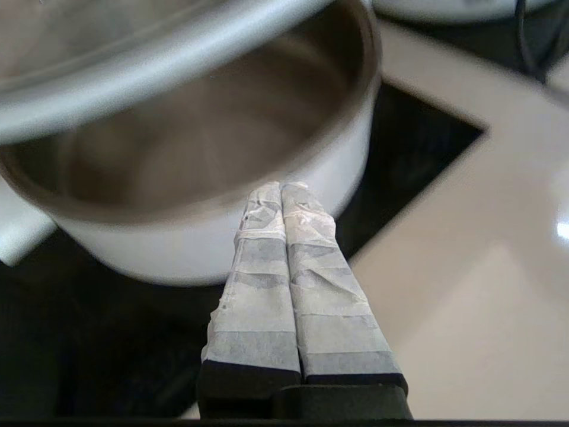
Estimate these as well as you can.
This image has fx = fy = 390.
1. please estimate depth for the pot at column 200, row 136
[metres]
about 0.410 m
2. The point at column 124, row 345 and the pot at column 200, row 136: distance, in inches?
about 8.7 in
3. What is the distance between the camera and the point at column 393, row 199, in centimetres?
about 36.0 cm
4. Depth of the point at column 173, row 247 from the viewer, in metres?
about 0.260 m
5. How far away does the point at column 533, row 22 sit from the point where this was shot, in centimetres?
about 47.2 cm
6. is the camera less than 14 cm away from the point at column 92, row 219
no
